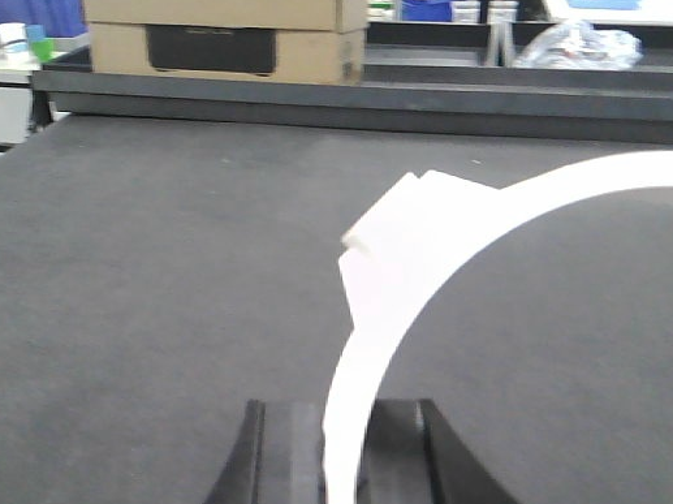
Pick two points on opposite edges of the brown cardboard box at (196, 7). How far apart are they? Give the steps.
Real span ≈ 49.9 cm
Opposite edges: (85, 7), (366, 7)
Span in pixels = 366 - 85 = 281 px
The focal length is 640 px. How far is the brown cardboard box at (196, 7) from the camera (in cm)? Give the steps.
Depth = focal length · real span / span in pixels = 640 · 49.9 / 281 = 113.7 cm
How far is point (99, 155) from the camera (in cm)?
106.5
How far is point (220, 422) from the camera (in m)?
0.536
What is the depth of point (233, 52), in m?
1.155
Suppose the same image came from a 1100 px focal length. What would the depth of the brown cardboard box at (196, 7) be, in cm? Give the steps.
Depth = focal length · real span / span in pixels = 1100 · 49.9 / 281 = 195.3 cm
